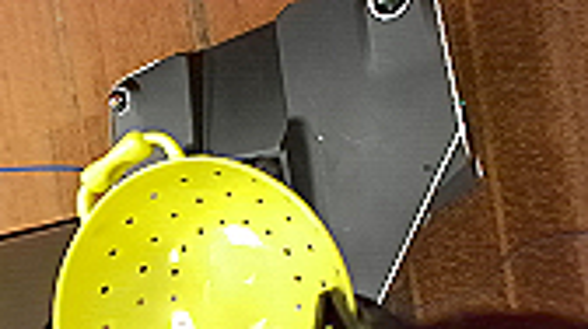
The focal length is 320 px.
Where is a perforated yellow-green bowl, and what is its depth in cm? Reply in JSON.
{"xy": [204, 250], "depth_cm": 14.5}
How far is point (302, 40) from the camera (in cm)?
45.1
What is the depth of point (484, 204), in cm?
62.1
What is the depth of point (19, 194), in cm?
132.3
